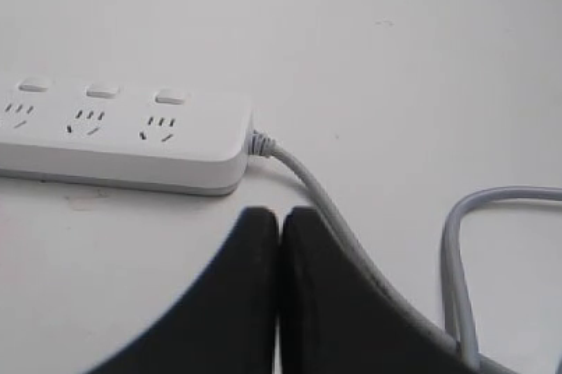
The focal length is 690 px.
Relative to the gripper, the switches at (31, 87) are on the left.
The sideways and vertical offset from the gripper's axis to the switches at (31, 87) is 14.6 cm left and 6.7 cm down.
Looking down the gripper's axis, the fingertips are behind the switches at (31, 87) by 30.3 cm.
